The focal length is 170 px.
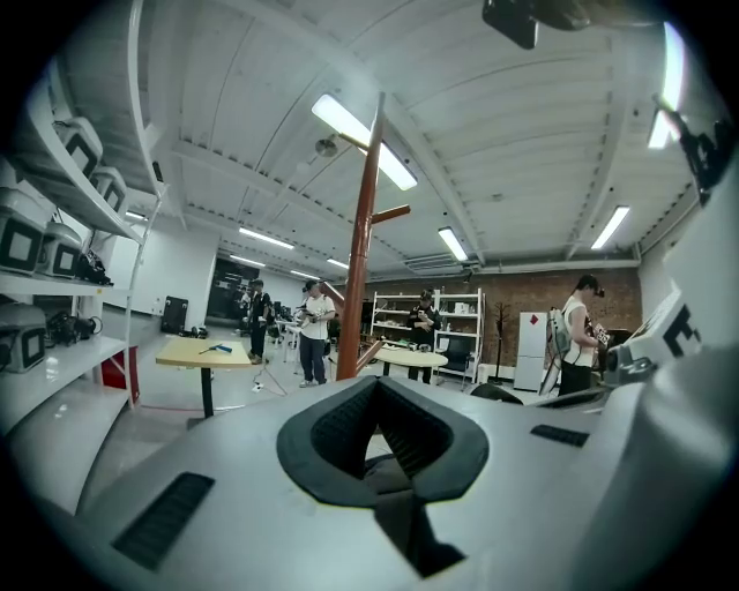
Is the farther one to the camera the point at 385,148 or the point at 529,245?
the point at 529,245

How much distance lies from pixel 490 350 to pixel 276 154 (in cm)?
507.0

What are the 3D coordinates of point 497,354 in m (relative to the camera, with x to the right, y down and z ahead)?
(2.714, 1.350, 3.229)

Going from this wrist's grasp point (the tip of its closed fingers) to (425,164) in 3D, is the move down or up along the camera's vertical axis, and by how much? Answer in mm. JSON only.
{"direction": "up", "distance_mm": 1311}

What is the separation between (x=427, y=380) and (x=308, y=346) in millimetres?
1855

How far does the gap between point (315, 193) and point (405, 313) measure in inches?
135.36

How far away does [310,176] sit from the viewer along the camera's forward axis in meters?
1.993

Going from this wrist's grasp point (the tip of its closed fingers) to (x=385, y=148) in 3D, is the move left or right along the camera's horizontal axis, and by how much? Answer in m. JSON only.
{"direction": "right", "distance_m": 0.092}

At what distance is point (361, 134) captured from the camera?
1.075 meters

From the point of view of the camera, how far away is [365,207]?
0.302 m

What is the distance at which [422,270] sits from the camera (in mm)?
4499

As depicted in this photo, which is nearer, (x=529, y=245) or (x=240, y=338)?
(x=529, y=245)

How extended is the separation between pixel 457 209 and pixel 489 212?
25.79 inches

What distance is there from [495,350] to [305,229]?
4907 millimetres

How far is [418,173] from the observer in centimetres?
179.2

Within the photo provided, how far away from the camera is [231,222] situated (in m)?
3.095

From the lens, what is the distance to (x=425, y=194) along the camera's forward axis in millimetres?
2134

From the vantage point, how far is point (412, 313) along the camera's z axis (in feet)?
8.587

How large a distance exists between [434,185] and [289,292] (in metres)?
4.666

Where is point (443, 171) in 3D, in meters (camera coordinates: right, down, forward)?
(0.778, -1.344, 1.606)

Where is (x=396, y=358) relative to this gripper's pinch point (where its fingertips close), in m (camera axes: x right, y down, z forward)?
(0.244, 0.642, 1.676)

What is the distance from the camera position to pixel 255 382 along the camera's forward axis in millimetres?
2017

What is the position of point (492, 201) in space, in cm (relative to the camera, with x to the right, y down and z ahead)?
(162.8, -125.9, 194.1)

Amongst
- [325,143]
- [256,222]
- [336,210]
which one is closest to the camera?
[325,143]

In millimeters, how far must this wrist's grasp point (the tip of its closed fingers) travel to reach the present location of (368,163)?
399

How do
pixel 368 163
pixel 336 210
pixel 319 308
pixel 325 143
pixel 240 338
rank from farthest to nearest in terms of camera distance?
1. pixel 240 338
2. pixel 336 210
3. pixel 319 308
4. pixel 325 143
5. pixel 368 163

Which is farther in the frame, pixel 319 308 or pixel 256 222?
pixel 256 222
